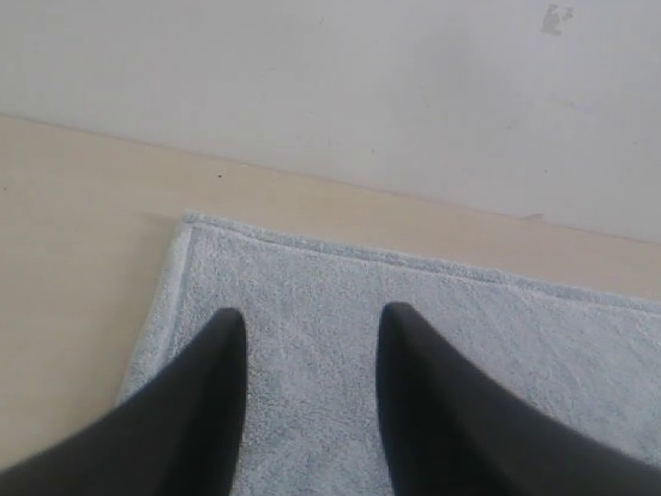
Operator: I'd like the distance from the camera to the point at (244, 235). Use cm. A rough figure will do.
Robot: Approx. 54 centimetres
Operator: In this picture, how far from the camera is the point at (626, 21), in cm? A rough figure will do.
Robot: Approx. 61 centimetres
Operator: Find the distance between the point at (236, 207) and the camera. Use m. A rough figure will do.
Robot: Approx. 0.59 metres
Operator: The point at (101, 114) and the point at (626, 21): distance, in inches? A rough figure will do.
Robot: Approx. 22 inches
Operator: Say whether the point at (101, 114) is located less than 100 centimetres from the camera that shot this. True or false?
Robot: True
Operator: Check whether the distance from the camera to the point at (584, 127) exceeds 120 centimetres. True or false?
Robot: False
